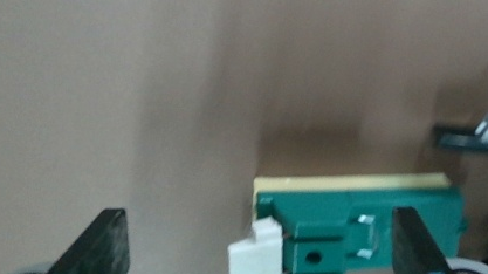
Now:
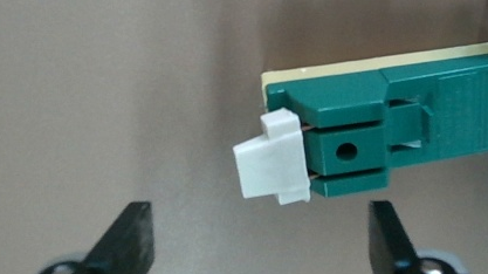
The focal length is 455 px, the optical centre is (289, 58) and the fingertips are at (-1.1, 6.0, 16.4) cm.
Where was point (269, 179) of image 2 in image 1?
[251, 273]
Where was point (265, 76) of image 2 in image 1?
[257, 182]
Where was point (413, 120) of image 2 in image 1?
[367, 234]
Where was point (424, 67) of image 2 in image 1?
[379, 194]
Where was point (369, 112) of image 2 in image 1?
[334, 230]
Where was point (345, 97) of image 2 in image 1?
[318, 215]
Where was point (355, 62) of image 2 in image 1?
[329, 179]
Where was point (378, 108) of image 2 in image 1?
[342, 227]
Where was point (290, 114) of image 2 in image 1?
[275, 224]
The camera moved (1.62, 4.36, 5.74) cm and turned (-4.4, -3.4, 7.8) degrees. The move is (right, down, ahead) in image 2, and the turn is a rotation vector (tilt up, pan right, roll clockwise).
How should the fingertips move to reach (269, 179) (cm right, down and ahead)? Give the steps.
Match in image 1: (251, 273)
Lens distortion: small
Corrected for the turn = (251, 273) rotated by (4.4, 3.4, -7.8) degrees = (305, 233)
Parallax in y = 233 - 179 = 54 px
Pixels from centre = 233 - 58 = 175 px
Depth = (focal length * move down - pixels from centre * move ahead) / parallax = (455 * 4.36 - 175 * 5.74) / 54 = (1983.8 - 1004.5) / 54 = 979.3 / 54 = 18.1 cm
Right of the camera = (x - centre x) * depth / focal length = (269 - 289) * 18.1 / 455 = -0.8 cm
Down from the camera = (y - centre y) * depth / focal length = (179 - 58) * 18.1 / 455 = 4.8 cm
From the fingertips = (right, down, depth) - fingertips = (-0.8, 4.8, 18.1) - (-1.1, 6.0, 16.4) = (0.3, -1.2, 1.7) cm
Is that point where the fingertips would close? no
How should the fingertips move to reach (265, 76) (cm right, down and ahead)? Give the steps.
Match in image 1: (257, 182)
Lens distortion: small
Corrected for the turn = (257, 182) rotated by (4.4, 3.4, -7.8) degrees = (299, 146)
Parallax in y = 146 - 76 = 70 px
Pixels from centre = 146 - 58 = 88 px
Depth = (focal length * move down - pixels from centre * move ahead) / parallax = (455 * 4.36 - 88 * 5.74) / 70 = (1983.8 - 505.12) / 70 = 1478.68 / 70 = 21.1 cm
Right of the camera = (x - centre x) * depth / focal length = (265 - 289) * 21.1 / 455 = -1.1 cm
Down from the camera = (y - centre y) * depth / focal length = (76 - 58) * 21.1 / 455 = 0.8 cm
From the fingertips = (right, down, depth) - fingertips = (-1.1, 0.8, 21.1) - (-1.1, 6.0, 16.4) = (0.0, -5.2, 4.7) cm
Is that point where the fingertips would close? no
